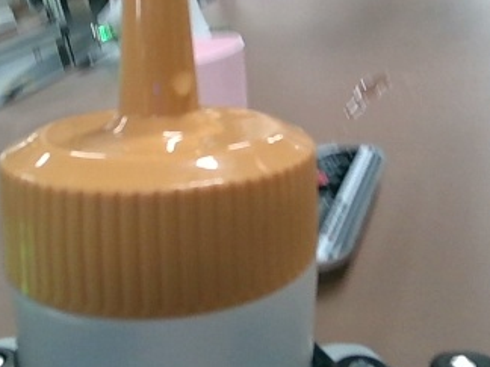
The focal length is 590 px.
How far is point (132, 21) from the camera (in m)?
0.10
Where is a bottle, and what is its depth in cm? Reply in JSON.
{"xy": [159, 215], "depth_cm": 8.1}
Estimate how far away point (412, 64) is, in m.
0.67
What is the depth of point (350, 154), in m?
0.42
